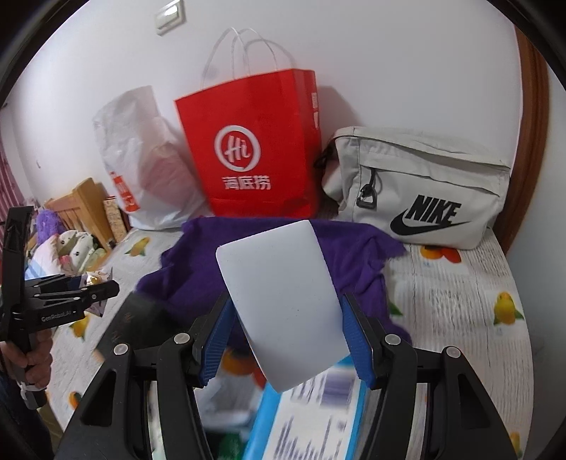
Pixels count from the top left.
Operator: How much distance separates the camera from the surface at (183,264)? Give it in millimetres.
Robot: Approx. 350 mm
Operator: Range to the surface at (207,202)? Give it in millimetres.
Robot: Approx. 467 mm
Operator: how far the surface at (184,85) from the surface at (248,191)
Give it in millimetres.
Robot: Approx. 321 mm
